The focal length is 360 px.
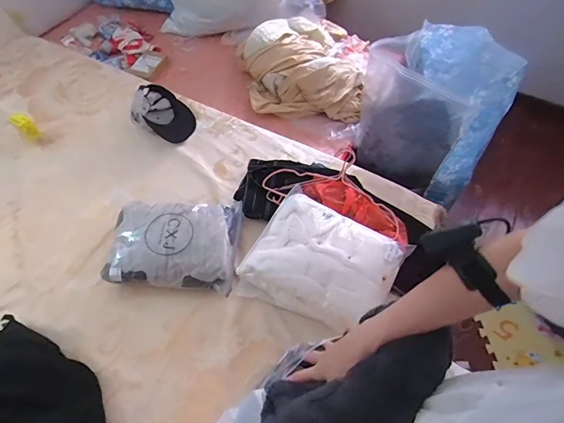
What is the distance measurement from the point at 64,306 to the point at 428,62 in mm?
1631

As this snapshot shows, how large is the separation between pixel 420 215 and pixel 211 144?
0.775 meters

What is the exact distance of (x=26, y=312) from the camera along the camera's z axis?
100.4 centimetres

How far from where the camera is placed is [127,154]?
131.2 centimetres

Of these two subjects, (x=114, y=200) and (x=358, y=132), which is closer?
(x=114, y=200)

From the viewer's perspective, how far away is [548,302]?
328 millimetres

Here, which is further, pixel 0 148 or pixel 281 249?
pixel 0 148

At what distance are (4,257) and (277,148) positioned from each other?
3.134ft

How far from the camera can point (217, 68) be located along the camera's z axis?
5.501 ft

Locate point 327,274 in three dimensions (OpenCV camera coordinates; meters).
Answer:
(0.114, 0.158, 0.911)

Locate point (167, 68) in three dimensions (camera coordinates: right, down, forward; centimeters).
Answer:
(-54.4, -68.2, 173.1)

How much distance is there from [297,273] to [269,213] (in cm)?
27.3

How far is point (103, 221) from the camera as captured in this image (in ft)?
4.072

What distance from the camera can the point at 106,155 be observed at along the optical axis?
4.312 feet

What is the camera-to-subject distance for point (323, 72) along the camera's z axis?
1499 mm

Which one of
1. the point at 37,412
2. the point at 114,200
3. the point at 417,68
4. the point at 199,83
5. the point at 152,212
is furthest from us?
the point at 199,83

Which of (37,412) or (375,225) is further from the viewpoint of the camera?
(375,225)

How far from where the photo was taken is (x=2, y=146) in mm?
1321

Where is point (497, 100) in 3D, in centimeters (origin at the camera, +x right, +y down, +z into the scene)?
(69.4, -35.8, 117.1)

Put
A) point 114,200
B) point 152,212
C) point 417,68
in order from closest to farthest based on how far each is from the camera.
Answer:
point 152,212, point 114,200, point 417,68

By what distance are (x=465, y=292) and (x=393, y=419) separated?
165mm

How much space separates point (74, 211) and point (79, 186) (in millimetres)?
96

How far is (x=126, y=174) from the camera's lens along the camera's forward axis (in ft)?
4.245
